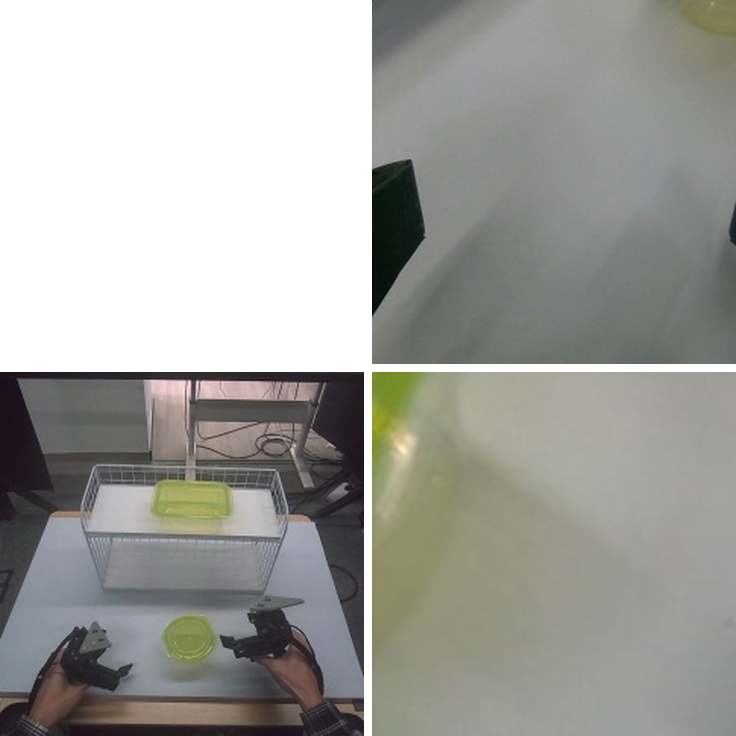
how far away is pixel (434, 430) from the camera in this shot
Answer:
I'd estimate 7.6 in.
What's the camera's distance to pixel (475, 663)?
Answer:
It's about 6.5 in away.
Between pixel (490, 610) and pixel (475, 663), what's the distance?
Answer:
0.4 in or so.
